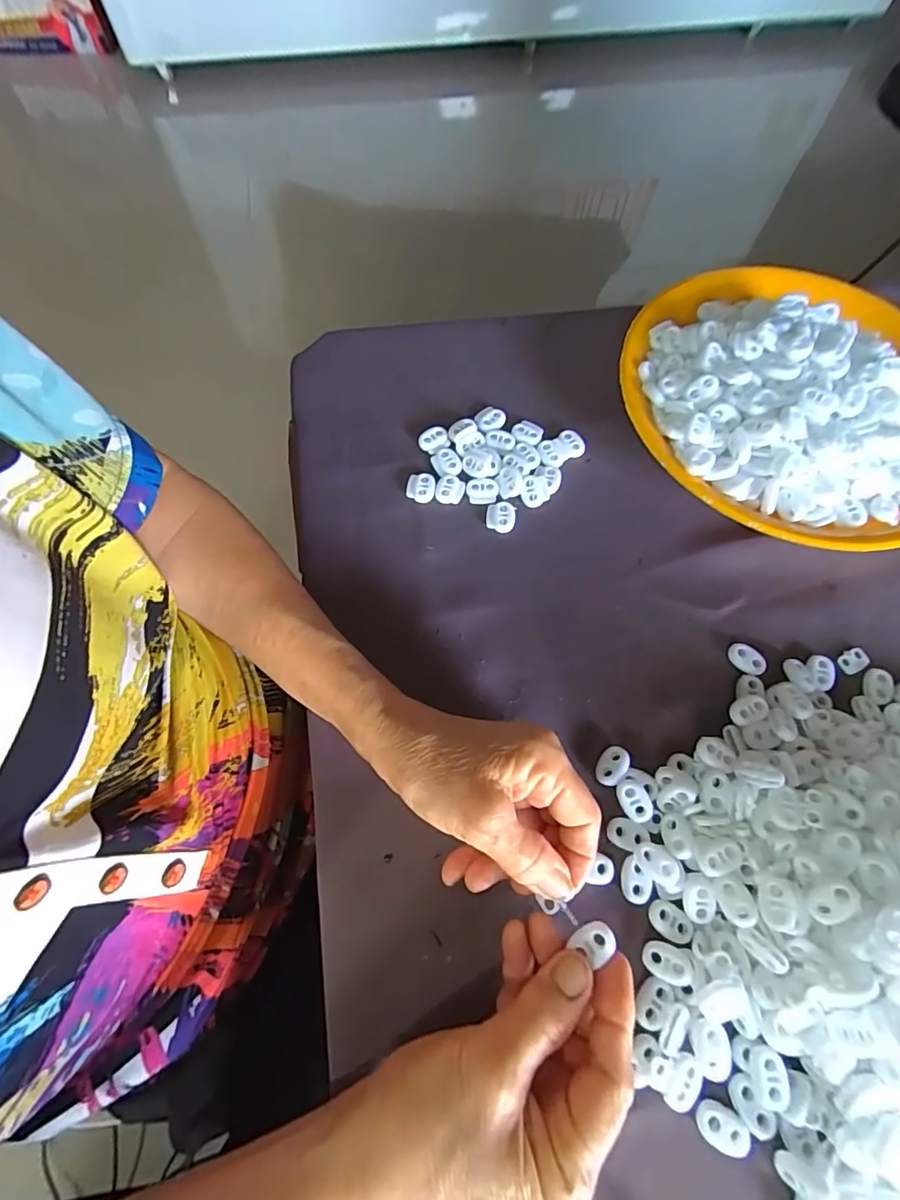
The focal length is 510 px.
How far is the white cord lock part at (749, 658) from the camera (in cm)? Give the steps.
Opposite edges: (728, 647), (764, 671)
True span ≈ 2.6 cm
Span in pixels = sqrt((764 - 728)^2 + (671 - 647)^2) = 43 px
Distance from the camera = focal length * true span / span in pixels = 510 * 2.6 / 43 = 30.8 cm
